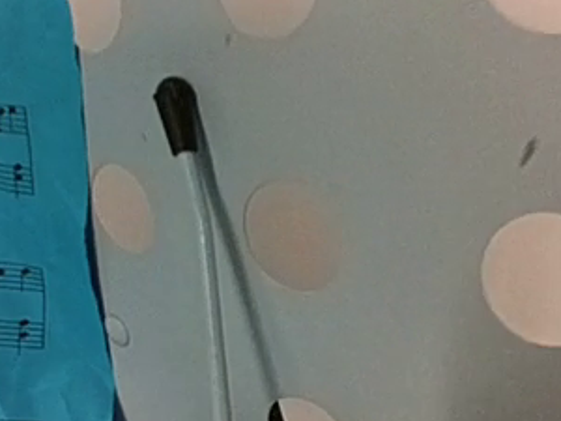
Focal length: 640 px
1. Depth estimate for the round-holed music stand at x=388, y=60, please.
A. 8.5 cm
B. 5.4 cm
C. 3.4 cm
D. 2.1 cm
A
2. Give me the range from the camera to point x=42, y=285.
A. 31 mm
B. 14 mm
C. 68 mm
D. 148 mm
D
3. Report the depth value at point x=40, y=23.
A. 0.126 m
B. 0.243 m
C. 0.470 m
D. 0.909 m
A
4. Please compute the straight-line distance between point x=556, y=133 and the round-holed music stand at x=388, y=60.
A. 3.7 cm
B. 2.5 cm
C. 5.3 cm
B
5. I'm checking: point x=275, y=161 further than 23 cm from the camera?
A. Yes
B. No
B
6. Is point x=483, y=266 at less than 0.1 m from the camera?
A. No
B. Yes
B
